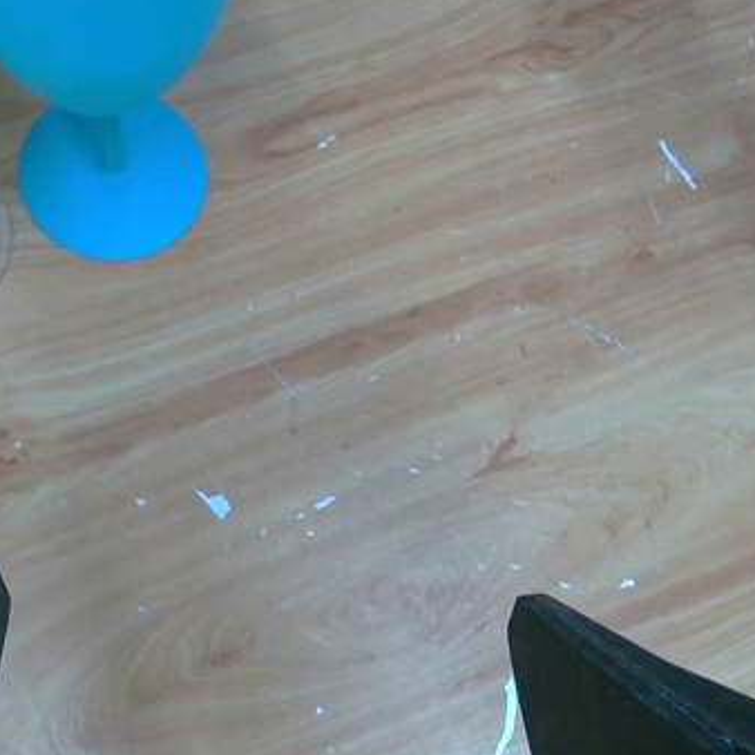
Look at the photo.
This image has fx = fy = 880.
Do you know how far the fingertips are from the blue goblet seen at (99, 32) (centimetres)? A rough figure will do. 15cm
